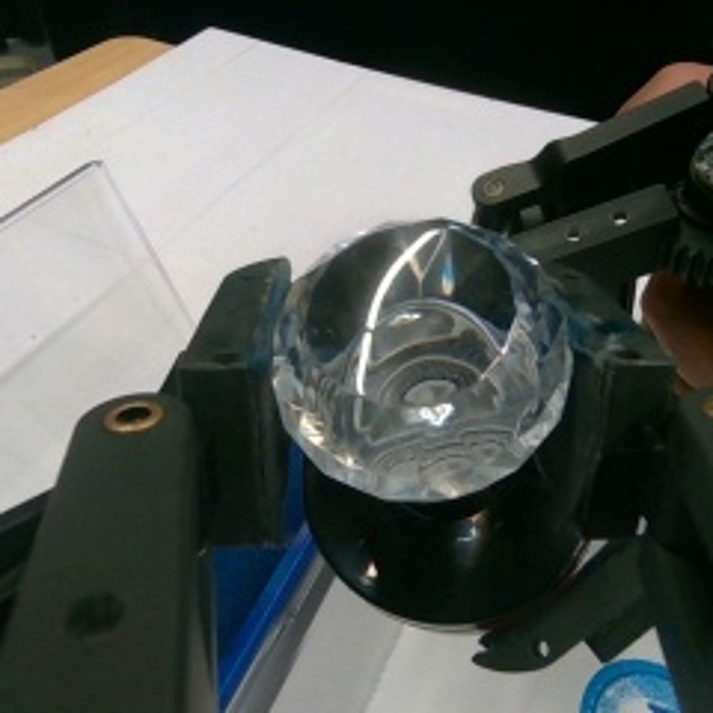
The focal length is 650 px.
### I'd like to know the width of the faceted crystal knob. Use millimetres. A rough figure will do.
40 millimetres.

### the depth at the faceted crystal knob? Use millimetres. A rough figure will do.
91 millimetres.

